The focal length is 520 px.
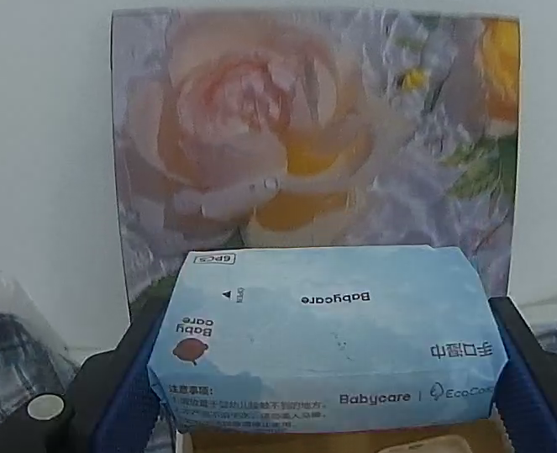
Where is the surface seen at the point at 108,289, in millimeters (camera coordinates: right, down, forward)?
(-143, 55, 419)

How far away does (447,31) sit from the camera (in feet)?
1.089

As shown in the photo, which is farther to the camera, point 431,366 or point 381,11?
point 381,11

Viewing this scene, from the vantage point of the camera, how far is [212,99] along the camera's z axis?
0.335 metres

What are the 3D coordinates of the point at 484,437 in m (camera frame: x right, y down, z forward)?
(0.149, 0.163, 0.344)

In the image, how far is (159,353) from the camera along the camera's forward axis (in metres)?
0.097

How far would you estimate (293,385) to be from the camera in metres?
0.094

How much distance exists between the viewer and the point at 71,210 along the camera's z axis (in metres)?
0.384

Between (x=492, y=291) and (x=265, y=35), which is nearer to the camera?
(x=265, y=35)

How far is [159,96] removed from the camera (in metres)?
0.333

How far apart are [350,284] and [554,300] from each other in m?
0.486

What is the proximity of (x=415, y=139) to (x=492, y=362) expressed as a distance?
0.915 ft

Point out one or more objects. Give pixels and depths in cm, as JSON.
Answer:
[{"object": "light blue Babycare tissue pack", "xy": [320, 337], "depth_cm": 9.9}]

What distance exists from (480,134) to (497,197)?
2.00 inches

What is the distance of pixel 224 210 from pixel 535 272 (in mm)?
324

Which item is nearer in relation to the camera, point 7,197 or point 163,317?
point 163,317

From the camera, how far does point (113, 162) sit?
34.3 cm

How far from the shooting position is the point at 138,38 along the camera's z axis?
32.3 centimetres
